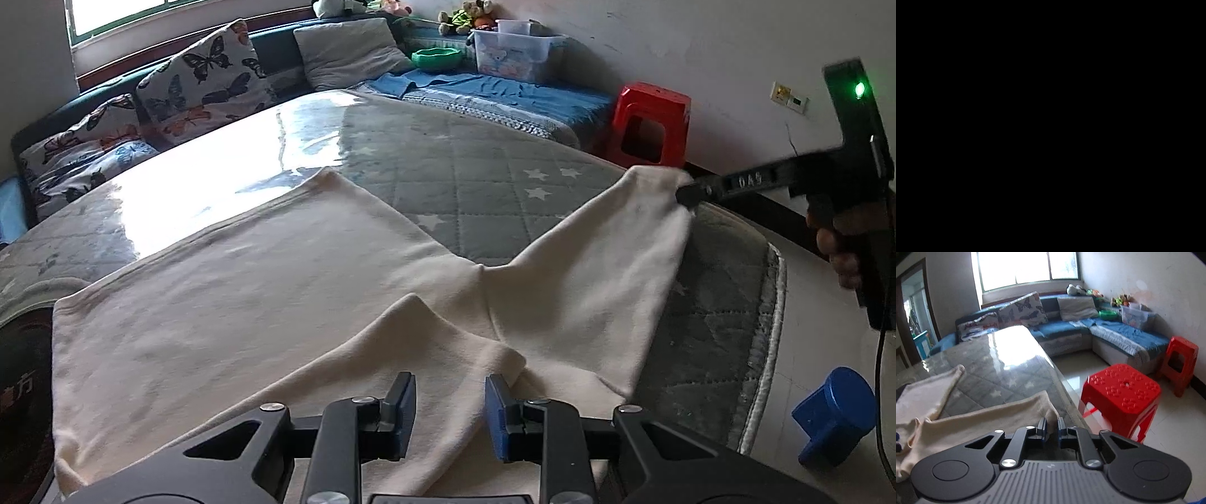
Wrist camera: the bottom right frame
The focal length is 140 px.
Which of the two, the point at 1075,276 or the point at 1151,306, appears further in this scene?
the point at 1075,276

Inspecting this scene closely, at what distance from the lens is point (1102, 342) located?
4.745ft

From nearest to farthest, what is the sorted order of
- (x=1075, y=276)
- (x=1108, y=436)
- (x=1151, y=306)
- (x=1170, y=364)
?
(x=1108, y=436) < (x=1170, y=364) < (x=1151, y=306) < (x=1075, y=276)

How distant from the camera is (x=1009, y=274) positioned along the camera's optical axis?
2.069 metres

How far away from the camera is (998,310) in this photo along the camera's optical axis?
171.2 cm

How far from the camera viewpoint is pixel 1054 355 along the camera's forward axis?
1.661m

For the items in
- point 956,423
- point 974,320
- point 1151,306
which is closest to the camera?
point 956,423

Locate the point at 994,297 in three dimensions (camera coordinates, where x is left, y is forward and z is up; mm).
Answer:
(1043, 2145, 1652)

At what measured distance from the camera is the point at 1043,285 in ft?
7.478

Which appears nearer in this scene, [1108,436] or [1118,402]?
[1108,436]

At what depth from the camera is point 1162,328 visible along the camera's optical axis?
4.046ft

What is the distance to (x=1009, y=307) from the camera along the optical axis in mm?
1690

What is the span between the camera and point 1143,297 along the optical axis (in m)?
1.310

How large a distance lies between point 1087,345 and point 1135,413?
1.409 m

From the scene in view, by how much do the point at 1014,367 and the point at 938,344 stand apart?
159.6 cm

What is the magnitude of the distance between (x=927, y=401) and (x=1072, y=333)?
1.557 meters

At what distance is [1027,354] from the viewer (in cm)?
36.0

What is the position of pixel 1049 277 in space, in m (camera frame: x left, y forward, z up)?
(0.027, 2.304, 2.212)

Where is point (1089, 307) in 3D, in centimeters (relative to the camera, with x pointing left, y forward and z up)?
(-59.4, 190.4, 120.5)

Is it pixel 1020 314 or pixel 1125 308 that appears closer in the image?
pixel 1125 308

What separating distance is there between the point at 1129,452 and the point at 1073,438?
4.8 centimetres

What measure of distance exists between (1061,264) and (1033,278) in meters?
0.682

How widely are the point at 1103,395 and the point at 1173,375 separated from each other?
109.3 centimetres
